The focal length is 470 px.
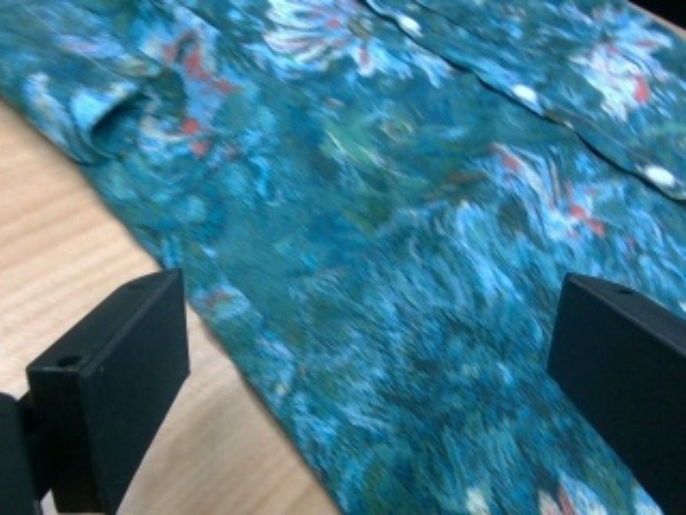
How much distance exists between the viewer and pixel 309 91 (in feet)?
0.679

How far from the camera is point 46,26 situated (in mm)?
172

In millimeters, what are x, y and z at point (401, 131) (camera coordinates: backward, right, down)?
(-203, 25, -54)

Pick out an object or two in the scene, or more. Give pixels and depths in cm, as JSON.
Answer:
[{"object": "shirt", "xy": [425, 215], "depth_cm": 15.9}]

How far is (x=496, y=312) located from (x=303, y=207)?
70 mm

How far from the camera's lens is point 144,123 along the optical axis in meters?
0.163

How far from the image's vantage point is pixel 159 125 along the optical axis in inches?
6.54

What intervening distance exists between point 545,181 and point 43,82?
0.626 ft

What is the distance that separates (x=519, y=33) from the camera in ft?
0.983

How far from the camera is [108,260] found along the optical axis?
131mm

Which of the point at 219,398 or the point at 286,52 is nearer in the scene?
the point at 219,398

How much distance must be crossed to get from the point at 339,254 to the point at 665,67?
11.68 inches

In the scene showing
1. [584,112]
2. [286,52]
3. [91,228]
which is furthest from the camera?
[584,112]

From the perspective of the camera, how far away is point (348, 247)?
150mm

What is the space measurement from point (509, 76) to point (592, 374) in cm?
21.3

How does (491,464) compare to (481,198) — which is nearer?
(491,464)

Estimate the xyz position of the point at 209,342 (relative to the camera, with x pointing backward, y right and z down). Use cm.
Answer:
(-12.2, -3.6, 2.3)

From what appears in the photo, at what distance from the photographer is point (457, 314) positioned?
5.71 inches
